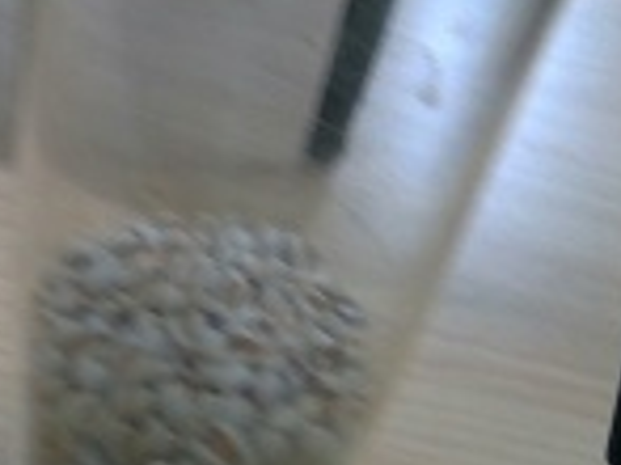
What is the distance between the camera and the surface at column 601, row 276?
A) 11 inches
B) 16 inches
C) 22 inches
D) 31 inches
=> A
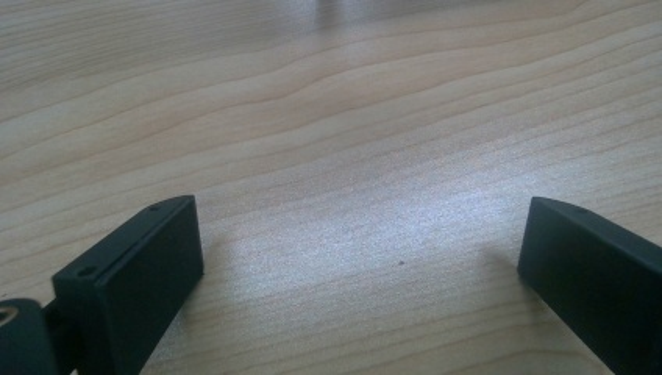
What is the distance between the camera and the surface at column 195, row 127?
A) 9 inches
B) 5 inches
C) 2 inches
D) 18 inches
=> B
